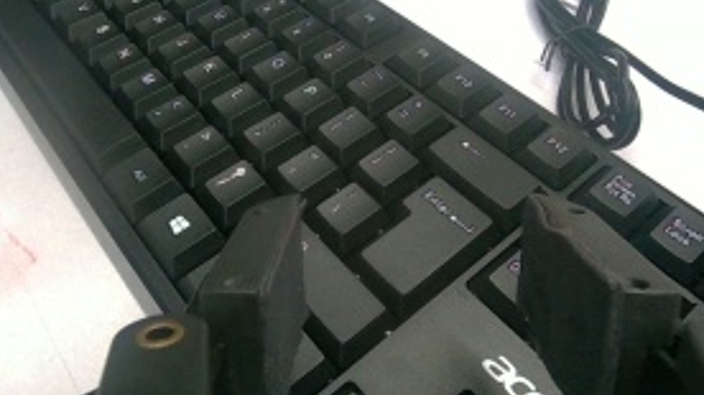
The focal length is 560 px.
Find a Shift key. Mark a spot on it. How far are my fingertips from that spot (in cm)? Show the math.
Where the fingertips would meet: at (407, 250), depth ≈ 11.2 cm
Shift key: at (429, 248), depth ≈ 14.2 cm
Forward = object depth - fingertip depth = 14.2 - 11.2 = 3.0 cm
Right of the fingertips ≈ 0.8 cm
Down from the fingertips ≈ 0.2 cm
Straight-line distance = sqrt(forward^2 + right^2 + down^2) = sqrt(3.0^2 + 0.8^2 + 0.2^2) = 3.1 cm
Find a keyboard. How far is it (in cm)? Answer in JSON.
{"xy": [228, 85], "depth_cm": 18.6}
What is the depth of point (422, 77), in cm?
18.4
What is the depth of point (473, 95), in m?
0.176
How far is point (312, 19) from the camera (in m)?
0.205
